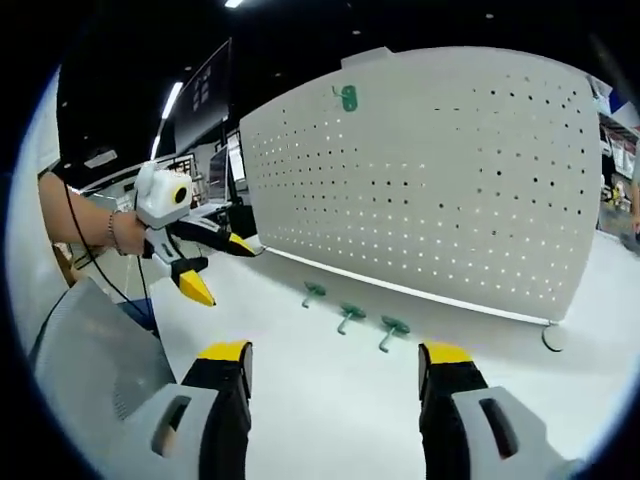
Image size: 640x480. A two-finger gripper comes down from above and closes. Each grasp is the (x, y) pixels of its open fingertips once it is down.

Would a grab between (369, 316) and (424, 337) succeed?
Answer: Yes

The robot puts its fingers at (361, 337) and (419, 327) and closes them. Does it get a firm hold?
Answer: No

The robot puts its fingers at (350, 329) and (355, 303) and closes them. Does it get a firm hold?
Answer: Yes

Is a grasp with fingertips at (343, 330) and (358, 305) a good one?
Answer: Yes

